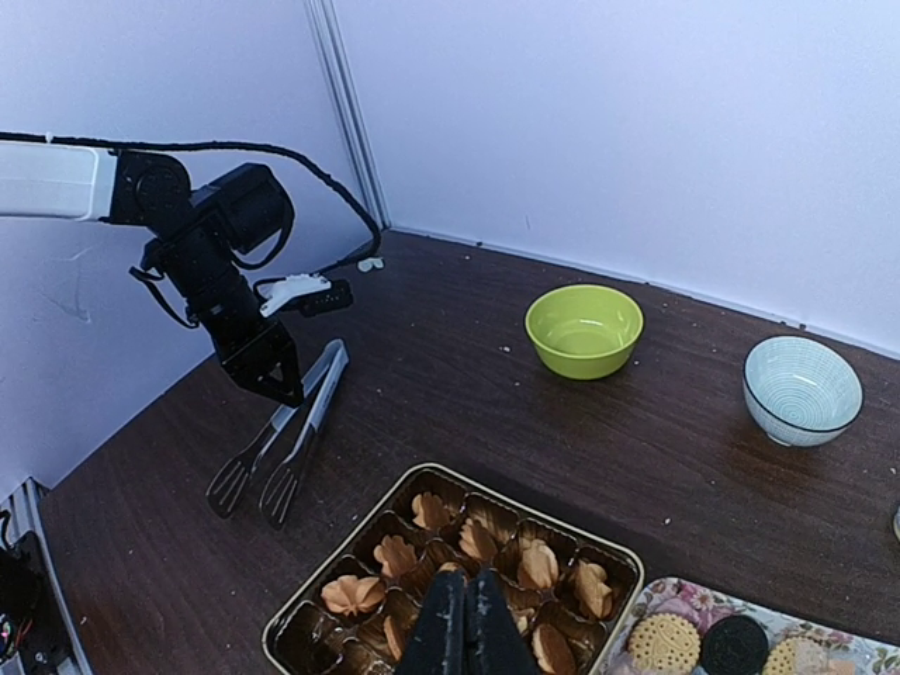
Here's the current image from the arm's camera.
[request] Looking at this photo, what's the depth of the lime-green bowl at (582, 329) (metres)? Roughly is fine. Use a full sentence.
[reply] Looking through the camera, the lime-green bowl at (582, 329) is about 0.49 metres away.
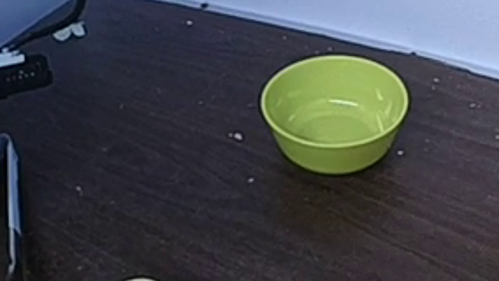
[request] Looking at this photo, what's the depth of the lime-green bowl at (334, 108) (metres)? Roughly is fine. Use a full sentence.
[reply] Looking through the camera, the lime-green bowl at (334, 108) is about 0.49 metres away.
